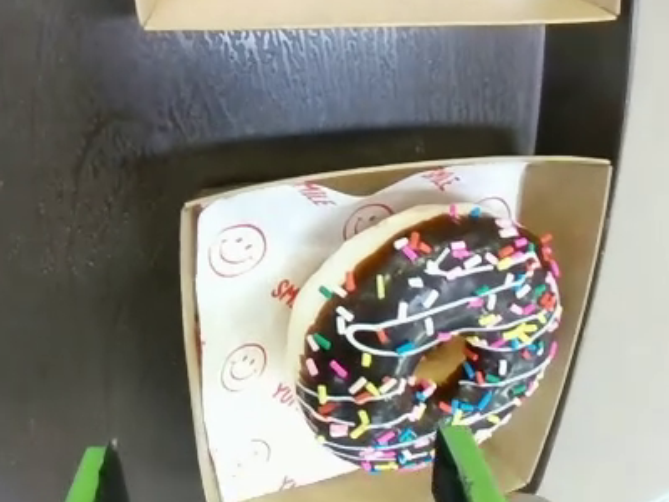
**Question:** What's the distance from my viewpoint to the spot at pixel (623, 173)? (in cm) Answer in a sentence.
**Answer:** Measured from the camera, the spot at pixel (623, 173) is 23 centimeters away.

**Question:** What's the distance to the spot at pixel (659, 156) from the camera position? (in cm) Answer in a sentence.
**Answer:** The distance from the camera to the spot at pixel (659, 156) is 23 centimeters.

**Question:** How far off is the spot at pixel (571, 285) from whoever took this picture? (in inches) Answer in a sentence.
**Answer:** The camera sees the spot at pixel (571, 285) at a depth of 8 inches.

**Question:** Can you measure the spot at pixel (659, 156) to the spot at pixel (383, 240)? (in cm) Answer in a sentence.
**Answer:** The vector from the spot at pixel (659, 156) to the spot at pixel (383, 240) has a length of 15 centimeters.

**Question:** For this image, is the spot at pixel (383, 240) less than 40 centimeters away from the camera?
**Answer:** Yes

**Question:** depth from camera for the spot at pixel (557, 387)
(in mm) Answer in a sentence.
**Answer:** The spot at pixel (557, 387) is at a depth of 220 millimeters.

